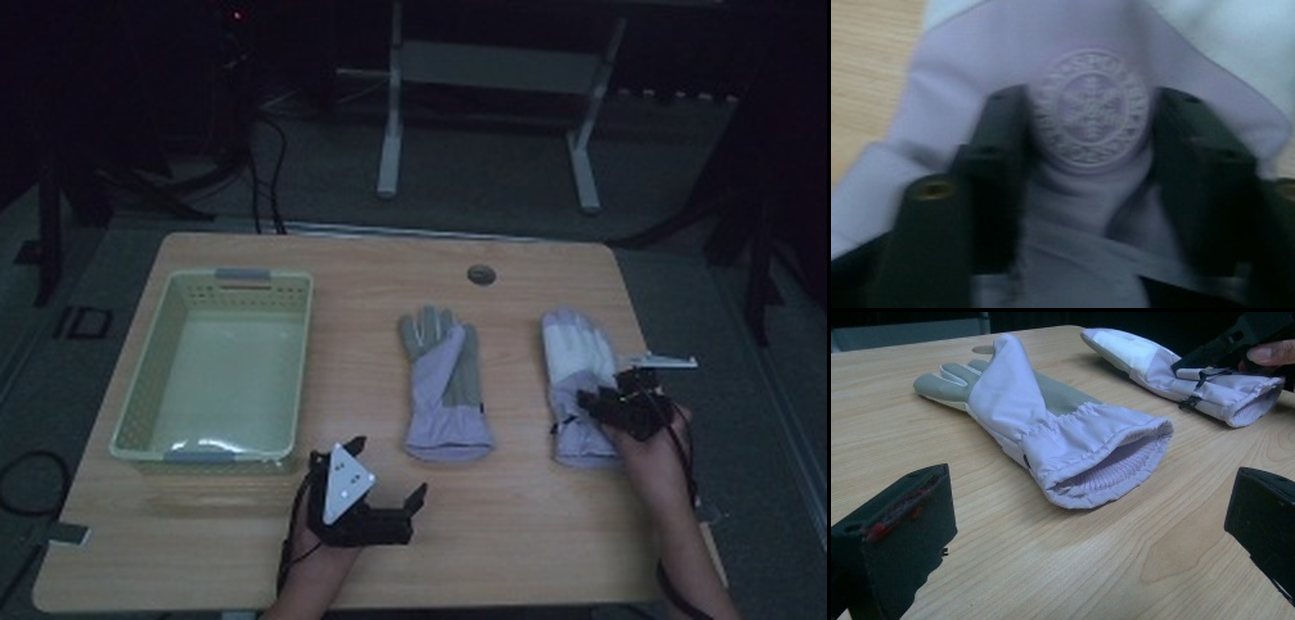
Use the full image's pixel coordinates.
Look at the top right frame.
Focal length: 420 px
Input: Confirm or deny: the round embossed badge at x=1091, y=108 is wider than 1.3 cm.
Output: yes
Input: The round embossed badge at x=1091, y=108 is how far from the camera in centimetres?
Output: 9.5 cm
